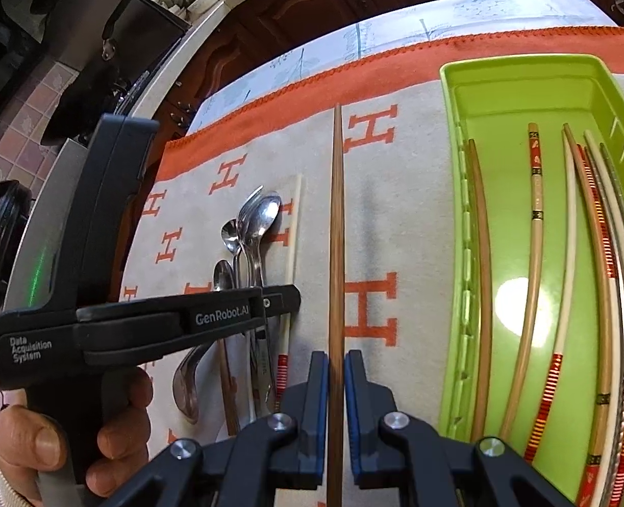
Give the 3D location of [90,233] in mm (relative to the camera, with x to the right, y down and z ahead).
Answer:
(-85, -9, 97)

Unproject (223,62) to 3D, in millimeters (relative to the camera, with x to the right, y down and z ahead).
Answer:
(-239, -501, 685)

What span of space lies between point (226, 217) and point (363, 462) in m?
0.278

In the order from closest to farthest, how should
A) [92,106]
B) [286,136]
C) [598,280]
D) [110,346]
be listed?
1. [110,346]
2. [598,280]
3. [286,136]
4. [92,106]

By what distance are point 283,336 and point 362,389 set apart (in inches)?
4.95

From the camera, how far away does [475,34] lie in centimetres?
22.5

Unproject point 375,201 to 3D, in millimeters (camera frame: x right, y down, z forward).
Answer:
(44, -37, 214)

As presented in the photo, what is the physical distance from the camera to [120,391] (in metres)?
0.112

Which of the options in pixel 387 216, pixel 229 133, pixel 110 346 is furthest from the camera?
pixel 229 133

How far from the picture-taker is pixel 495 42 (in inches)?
8.23

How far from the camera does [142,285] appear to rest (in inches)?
14.60

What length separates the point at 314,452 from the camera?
0.226ft

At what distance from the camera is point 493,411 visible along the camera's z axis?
122 millimetres

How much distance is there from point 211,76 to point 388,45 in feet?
1.736

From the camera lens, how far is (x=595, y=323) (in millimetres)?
106

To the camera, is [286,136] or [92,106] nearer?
[286,136]

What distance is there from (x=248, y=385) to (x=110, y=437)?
123 millimetres

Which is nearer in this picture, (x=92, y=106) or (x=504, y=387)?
(x=504, y=387)

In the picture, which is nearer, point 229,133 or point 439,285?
point 439,285

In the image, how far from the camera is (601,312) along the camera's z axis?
4.05 inches

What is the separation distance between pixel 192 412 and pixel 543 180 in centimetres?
31.2

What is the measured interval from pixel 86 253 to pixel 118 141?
1.85 inches

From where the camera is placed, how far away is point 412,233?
0.620 ft
